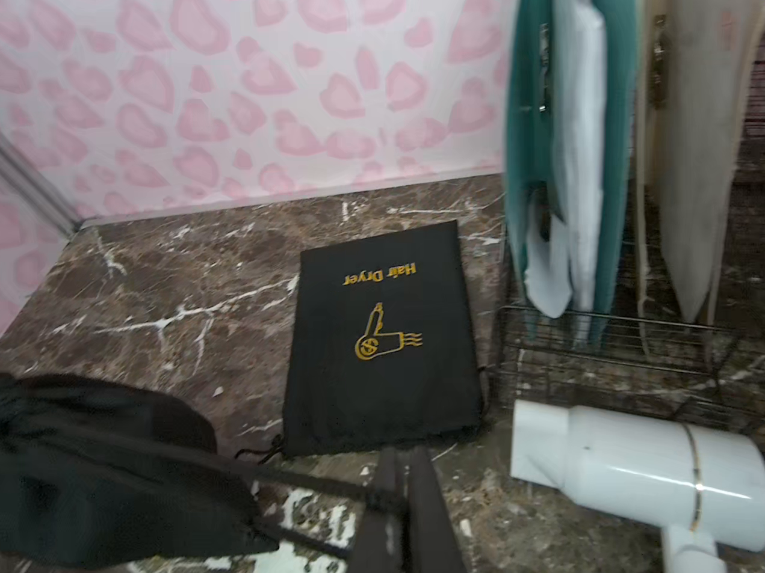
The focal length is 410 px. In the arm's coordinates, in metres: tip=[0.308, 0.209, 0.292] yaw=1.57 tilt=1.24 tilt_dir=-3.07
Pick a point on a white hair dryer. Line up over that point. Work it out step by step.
White hair dryer: pixel (678, 477)
Where the gripper would land: below the image
Gap right in the image ≈ 0.137 m
Gap up in the image ≈ 0.052 m
Image right, in the arm's axes = (cos(yaw), sin(yaw)) = (cos(1.57), sin(1.57)) = (0.001, 1.000)
Image up, in the arm's axes = (-sin(yaw), cos(yaw)) = (-1.000, 0.001)
Move = gap right × image right + gap up × image up = 0.137 × (0.001, 1.000) + 0.052 × (-1.000, 0.001) = (-0.052, 0.137) m
Target = tip + move = (0.308, 0.209) + (-0.052, 0.137) = (0.256, 0.346) m
Length of the move = √((-0.052)² + 0.137²) = 0.147 m
Lined up already (within 0.02 m)? 0.147 ≥ 0.02, so no
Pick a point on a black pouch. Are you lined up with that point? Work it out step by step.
Black pouch: pixel (381, 371)
Where the gripper would land: below the image
Gap right in the image ≈ -0.083 m
Gap up in the image ≈ 0.170 m
Image right, in the arm's axes = (cos(yaw), sin(yaw)) = (cos(1.57), sin(1.57)) = (0.001, 1.000)
Image up, in the arm's axes = (-sin(yaw), cos(yaw)) = (-1.000, 0.001)
Move = gap right × image right + gap up × image up = -0.083 × (0.001, 1.000) + 0.170 × (-1.000, 0.001) = (-0.170, -0.083) m
Target = tip + move = (0.308, 0.209) + (-0.170, -0.083) = (0.138, 0.126) m
Length of the move = √((-0.170)² + (-0.083)²) = 0.189 m
Lined up (within 0.02 m)? 0.189 ≥ 0.02, so no
